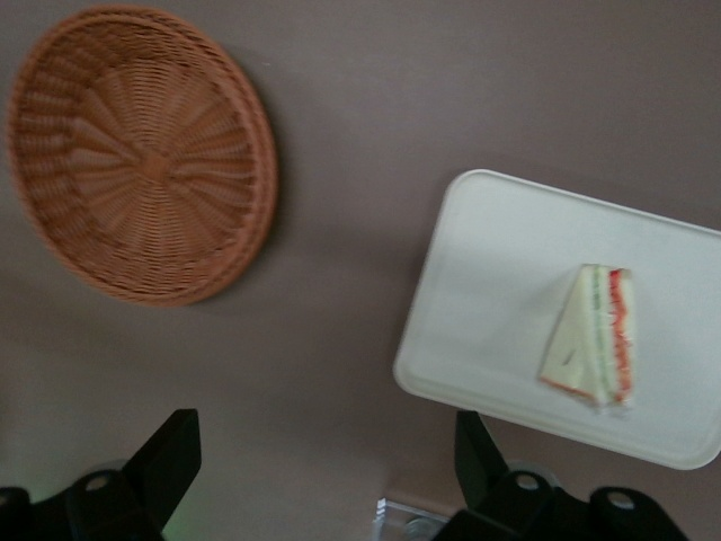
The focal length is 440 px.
<question>i wonder if the sandwich @ <594, 337> is wider than 4.2 cm
(yes/no)</question>
<answer>yes</answer>
<question>real length of the sandwich @ <594, 337>? I need it in centimeters.</question>
<answer>Roughly 15.2 cm at its longest.</answer>
<question>i need the depth for the tray @ <497, 272>
I need it in centimeters.</question>
<answer>That's 47.1 cm.</answer>
